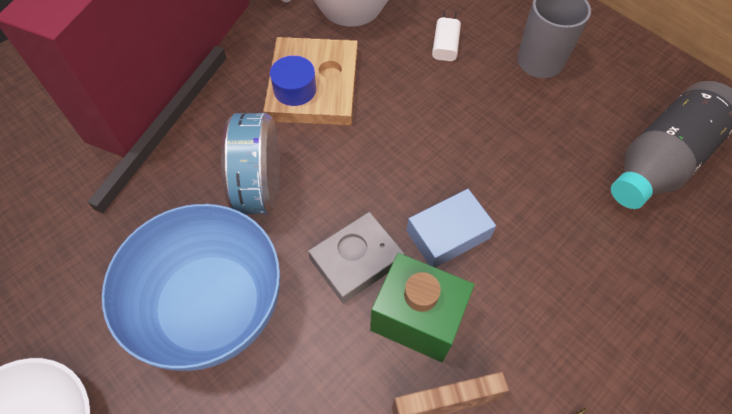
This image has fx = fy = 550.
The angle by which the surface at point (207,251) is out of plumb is 44 deg.
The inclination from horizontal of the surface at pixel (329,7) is 67 deg.
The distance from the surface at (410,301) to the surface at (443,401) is 3 inches.
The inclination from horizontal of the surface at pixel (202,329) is 0 deg.
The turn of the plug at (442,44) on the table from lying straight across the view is 81 deg.
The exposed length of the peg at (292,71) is 1 inch.
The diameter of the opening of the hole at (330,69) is 1 inch.
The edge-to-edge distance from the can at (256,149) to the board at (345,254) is 2 inches.
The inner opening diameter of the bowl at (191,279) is 5 inches.
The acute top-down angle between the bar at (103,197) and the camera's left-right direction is 65 deg.
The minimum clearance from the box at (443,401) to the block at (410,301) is 1 inch.
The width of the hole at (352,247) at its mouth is 1 inch.
